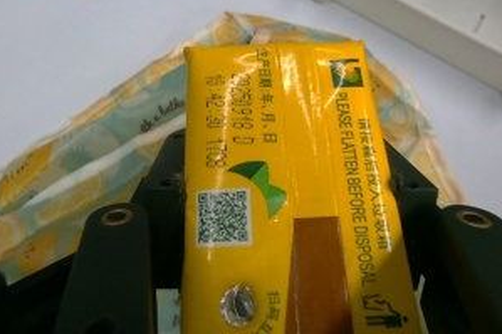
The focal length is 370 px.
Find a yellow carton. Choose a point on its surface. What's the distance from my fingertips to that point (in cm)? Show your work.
Where the fingertips would meet: pixel (271, 156), depth ≈ 11.4 cm
Yellow carton: pixel (296, 269), depth ≈ 7.0 cm
Forward = object depth - fingertip depth = 7.0 - 11.4 = -4.4 cm
Right of the fingertips ≈ 0.1 cm
Down from the fingertips ≈ 1.9 cm
Straight-line distance = sqrt(forward^2 + right^2 + down^2) = sqrt((-4.4)^2 + 0.1^2 + 1.9^2) = 4.8 cm
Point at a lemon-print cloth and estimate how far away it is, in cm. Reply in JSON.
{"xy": [9, 229], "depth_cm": 15.8}
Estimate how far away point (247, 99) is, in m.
0.083
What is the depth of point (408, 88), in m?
0.203
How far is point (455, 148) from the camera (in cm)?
24.1
